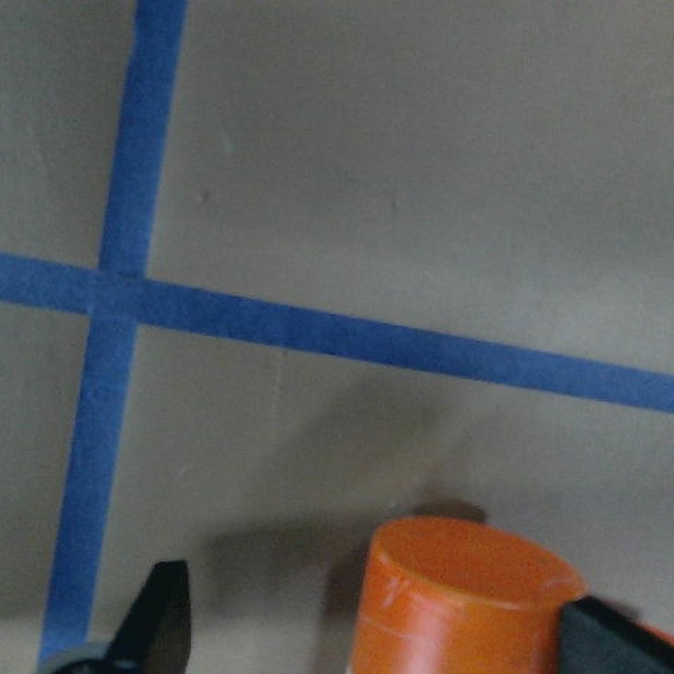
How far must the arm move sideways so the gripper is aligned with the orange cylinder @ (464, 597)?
Right 1.3 centimeters.
